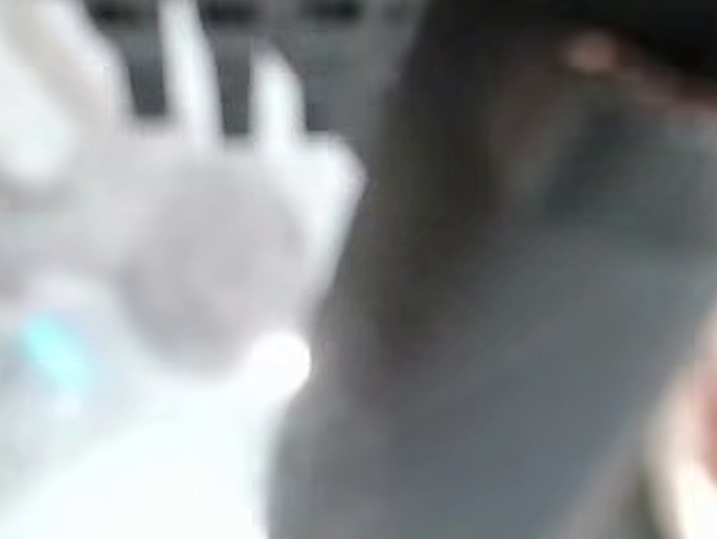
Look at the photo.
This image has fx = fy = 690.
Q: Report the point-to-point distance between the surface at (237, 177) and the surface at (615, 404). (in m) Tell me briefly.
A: approx 0.221 meters
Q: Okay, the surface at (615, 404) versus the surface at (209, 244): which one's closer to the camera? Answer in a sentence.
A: The surface at (615, 404) sits closer.
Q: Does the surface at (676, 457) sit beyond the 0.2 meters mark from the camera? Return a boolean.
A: true
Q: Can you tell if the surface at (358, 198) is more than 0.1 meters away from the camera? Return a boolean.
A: false
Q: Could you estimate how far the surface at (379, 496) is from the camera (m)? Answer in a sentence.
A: I'd say 0.084 meters.
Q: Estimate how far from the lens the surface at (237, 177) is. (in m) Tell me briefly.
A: About 0.269 meters from the camera.
